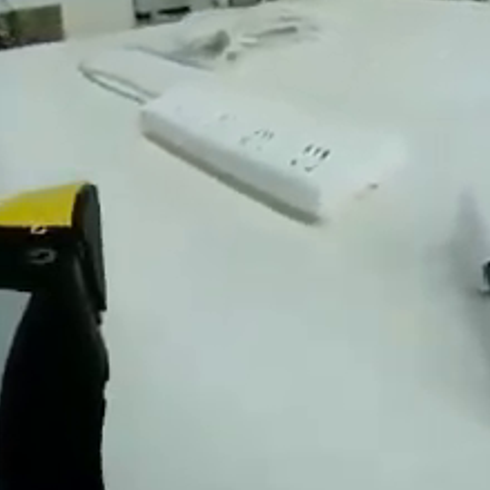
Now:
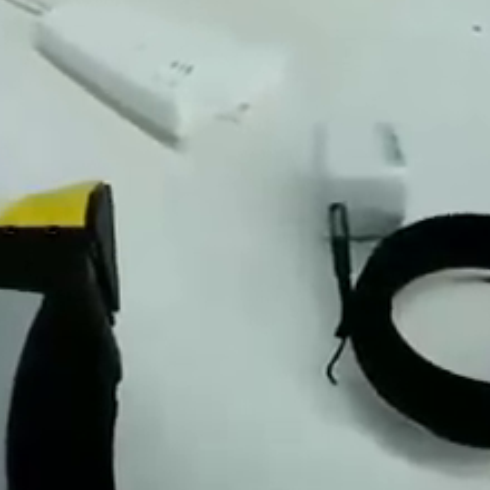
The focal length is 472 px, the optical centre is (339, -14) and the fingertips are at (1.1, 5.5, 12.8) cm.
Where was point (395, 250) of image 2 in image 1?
out of view
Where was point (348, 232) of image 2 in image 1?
out of view
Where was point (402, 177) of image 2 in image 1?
out of view
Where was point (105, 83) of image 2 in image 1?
[231, 168]
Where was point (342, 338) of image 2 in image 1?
out of view
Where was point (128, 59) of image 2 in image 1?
[253, 145]
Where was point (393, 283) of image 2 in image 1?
out of view
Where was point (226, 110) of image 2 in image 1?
[356, 189]
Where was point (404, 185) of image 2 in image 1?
out of view
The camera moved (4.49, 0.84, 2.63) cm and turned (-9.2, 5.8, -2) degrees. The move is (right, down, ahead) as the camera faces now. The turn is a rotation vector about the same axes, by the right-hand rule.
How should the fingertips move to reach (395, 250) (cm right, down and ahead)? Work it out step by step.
Match in image 1: out of view, so can't triangulate
Depth by eye ≈ 14.4 cm
Right of the camera ≈ 1.9 cm
Down from the camera ≈ 9.1 cm
From the fingertips = (right, down, depth) − fingertips = (1.9, 9.1, 14.4) − (1.1, 5.5, 12.8) = (0.8, 3.6, 1.6) cm
Between the fingers? no
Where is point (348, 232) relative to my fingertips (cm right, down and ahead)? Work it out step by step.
Match in image 1: out of view, so can't triangulate
Depth by eye ≈ 15.4 cm
Right of the camera ≈ 0.3 cm
Down from the camera ≈ 8.9 cm
From the fingertips = (right, down, depth) − fingertips = (0.3, 8.9, 15.4) − (1.1, 5.5, 12.8) = (-0.8, 3.4, 2.6) cm
Between the fingers? no
